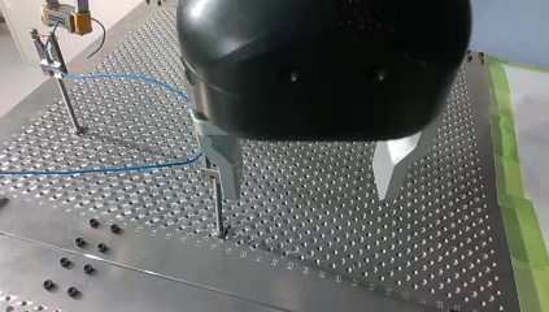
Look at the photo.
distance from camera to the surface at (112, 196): 54.5 centimeters
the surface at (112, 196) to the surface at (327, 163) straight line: 31.9 centimeters
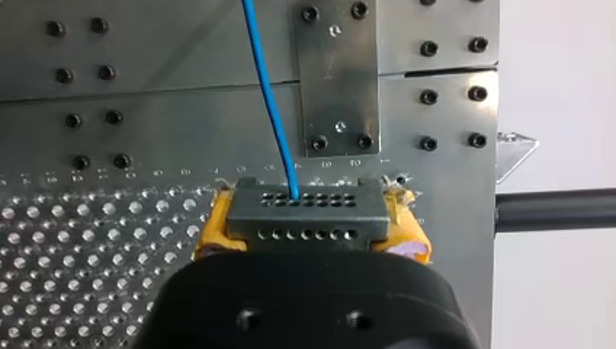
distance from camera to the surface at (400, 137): 29.3 centimeters
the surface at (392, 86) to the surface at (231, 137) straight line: 11.5 centimeters
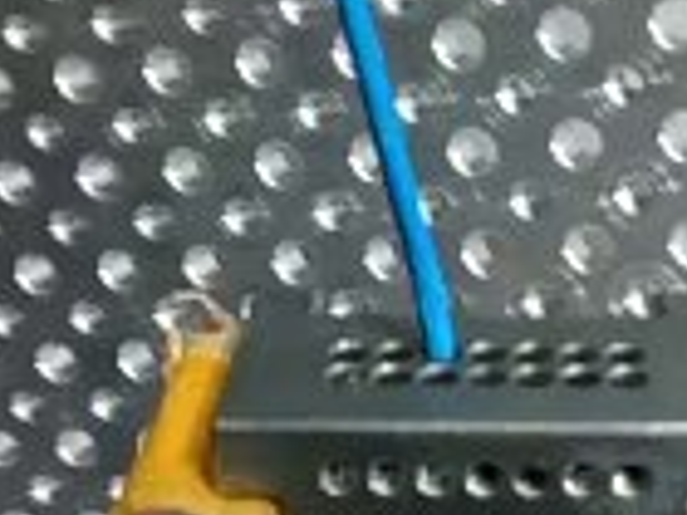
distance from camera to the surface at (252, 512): 11.8 centimeters
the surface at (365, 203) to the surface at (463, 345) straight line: 16.4 centimeters
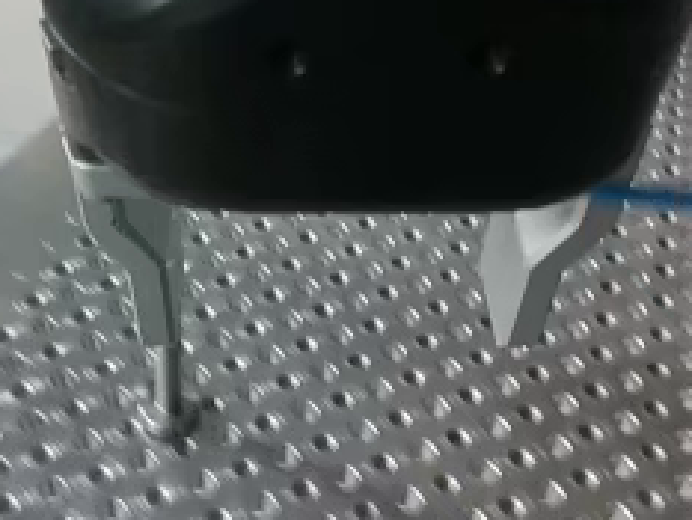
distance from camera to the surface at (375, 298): 35.2 centimeters
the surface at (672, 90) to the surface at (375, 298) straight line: 25.6 centimeters
